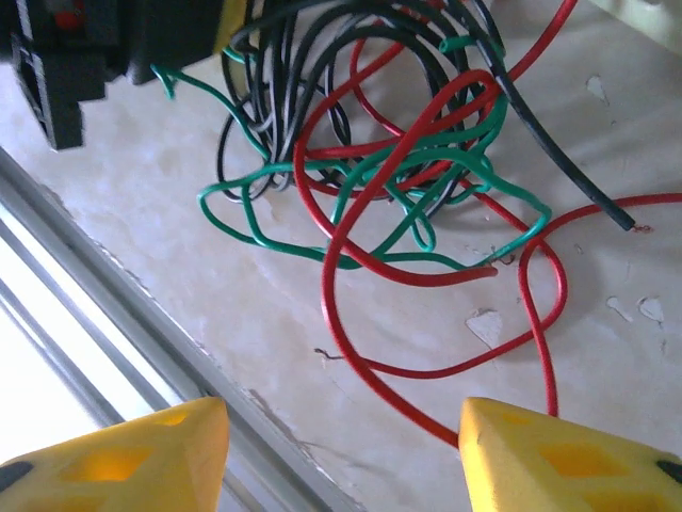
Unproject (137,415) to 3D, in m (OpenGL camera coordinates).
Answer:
(-0.112, -0.085, -0.229)

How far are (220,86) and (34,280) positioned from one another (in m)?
0.166

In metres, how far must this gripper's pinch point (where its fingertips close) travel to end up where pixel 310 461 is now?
0.119

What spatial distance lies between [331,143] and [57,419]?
23.2 centimetres

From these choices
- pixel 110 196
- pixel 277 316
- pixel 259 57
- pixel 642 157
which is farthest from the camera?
pixel 110 196

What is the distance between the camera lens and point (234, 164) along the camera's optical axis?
0.201 meters

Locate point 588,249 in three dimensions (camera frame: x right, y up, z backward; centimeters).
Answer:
(9.2, 0.4, -15.4)

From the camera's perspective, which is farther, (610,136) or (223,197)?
(223,197)

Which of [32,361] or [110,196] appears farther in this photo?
[32,361]

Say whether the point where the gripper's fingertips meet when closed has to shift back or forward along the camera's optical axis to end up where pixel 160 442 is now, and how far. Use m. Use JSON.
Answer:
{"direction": "back", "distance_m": 0.023}

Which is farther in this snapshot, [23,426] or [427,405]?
[23,426]

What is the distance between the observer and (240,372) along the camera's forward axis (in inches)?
8.10

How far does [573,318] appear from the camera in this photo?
15.7 cm

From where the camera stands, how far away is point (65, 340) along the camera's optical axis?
9.63 inches

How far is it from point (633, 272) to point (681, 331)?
2.5 cm

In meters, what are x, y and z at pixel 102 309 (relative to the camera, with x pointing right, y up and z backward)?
(-0.134, -0.028, -0.234)

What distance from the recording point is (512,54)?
0.159m

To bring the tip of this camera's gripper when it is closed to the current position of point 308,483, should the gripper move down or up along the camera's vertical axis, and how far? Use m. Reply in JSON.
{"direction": "down", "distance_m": 0.070}

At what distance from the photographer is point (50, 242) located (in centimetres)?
24.5

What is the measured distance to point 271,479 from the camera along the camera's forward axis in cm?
20.4

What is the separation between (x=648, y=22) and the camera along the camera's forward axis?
5.68 inches

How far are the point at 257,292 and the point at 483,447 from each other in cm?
14.0

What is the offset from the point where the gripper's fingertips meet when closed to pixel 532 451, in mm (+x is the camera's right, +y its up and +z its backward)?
(31, 4, 26)

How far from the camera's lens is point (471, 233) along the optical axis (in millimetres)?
167

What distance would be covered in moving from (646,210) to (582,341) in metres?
0.052

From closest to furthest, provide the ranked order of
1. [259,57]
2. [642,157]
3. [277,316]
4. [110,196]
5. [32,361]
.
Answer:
[642,157], [259,57], [277,316], [110,196], [32,361]

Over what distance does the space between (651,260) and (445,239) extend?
2.84 inches
